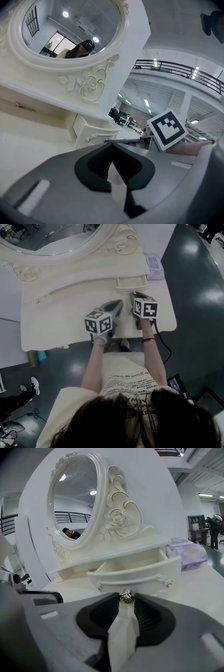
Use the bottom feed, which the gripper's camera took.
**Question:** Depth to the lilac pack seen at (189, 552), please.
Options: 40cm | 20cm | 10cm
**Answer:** 10cm

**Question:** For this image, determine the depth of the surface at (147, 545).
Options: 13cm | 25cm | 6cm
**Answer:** 13cm

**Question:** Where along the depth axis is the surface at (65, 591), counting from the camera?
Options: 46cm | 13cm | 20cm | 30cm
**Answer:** 30cm

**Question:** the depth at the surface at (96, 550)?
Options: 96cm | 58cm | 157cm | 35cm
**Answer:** 35cm

